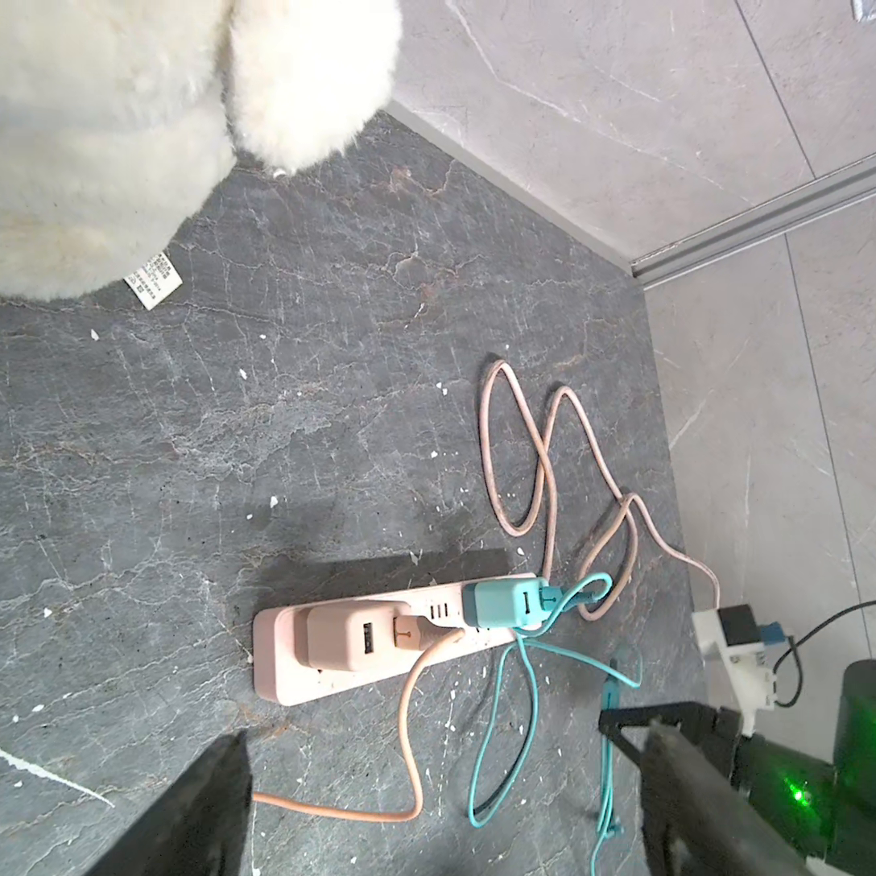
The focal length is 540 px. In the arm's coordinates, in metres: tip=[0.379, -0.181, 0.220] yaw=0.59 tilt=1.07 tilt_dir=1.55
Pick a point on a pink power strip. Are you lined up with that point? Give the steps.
Pink power strip: at (288, 682)
Spot straight below the gripper: (99, 705)
Error right in the picture ≈ 0.074 m
Error up in the picture ≈ 0.007 m
Picture right, in the arm's axes = (cos(yaw), sin(yaw)) = (cos(0.59), sin(0.59)) = (0.831, 0.556)
Picture up, in the arm's axes = (-sin(yaw), cos(yaw)) = (-0.556, 0.831)
Move = error right × picture right + error up × picture up = 0.074 × (0.831, 0.556) + 0.007 × (-0.556, 0.831) = (0.058, 0.047) m
Target = tip + move = (0.379, -0.181) + (0.058, 0.047) = (0.437, -0.134) m
Distance to move = √(0.058² + 0.047²) = 0.075 m
Lined up (within 0.02 m)? 0.075 ≥ 0.02, so no
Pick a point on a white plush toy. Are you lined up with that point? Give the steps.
White plush toy: at (101, 152)
Spot straight below the gripper: (99, 705)
Error right in the picture ≈ -0.057 m
Error up in the picture ≈ 0.160 m
Picture right, in the arm's axes = (cos(yaw), sin(yaw)) = (cos(0.59), sin(0.59)) = (0.831, 0.556)
Picture up, in the arm's axes = (-sin(yaw), cos(yaw)) = (-0.556, 0.831)
Move = error right × picture right + error up × picture up = -0.057 × (0.831, 0.556) + 0.160 × (-0.556, 0.831) = (-0.136, 0.101) m
Target = tip + move = (0.379, -0.181) + (-0.136, 0.101) = (0.243, -0.080) m
Distance to move = √((-0.136)² + 0.101²) = 0.169 m
Lined up (within 0.02 m)? 0.169 ≥ 0.02, so no
